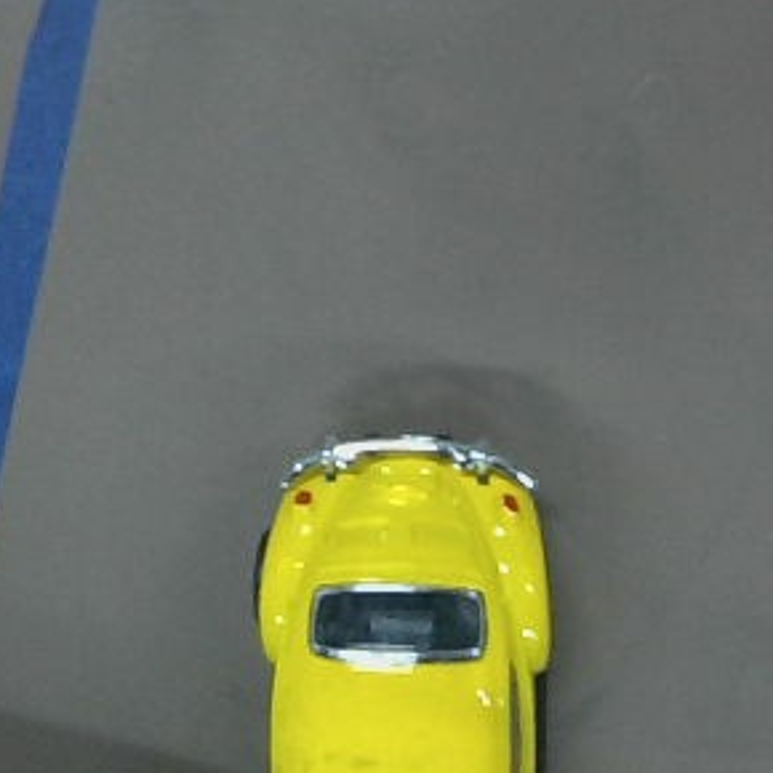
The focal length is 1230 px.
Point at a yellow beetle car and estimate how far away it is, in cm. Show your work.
Position in the image: (401, 566)
Edges: (273, 717), (539, 717)
Size in pixels = 539 − 273 = 266 px
True size ≈ 4.1 cm
Distance from the camera = focal length × true size ÷ size in pixels = 1230 × 4.1 ÷ 266 = 19.0 cm
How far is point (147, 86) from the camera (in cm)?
20.7
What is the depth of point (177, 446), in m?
0.216
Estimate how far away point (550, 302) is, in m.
0.208
